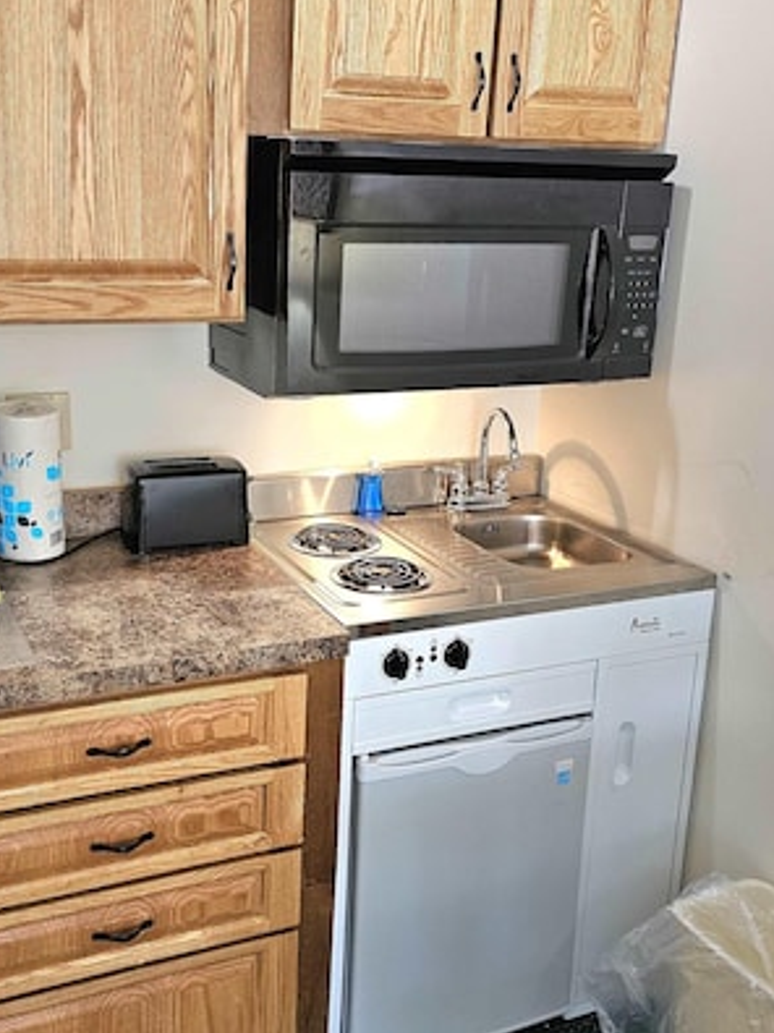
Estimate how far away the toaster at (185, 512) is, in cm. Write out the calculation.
Edge pixels: (121, 508), (249, 508)
Actual span ≈ 23.9 cm
Span in the image = 249 - 121 = 128 px
Focal length ≈ 1060 px
Depth = focal length * actual span / span in the image = 1060 * 23.9 / 128 = 197.9 cm
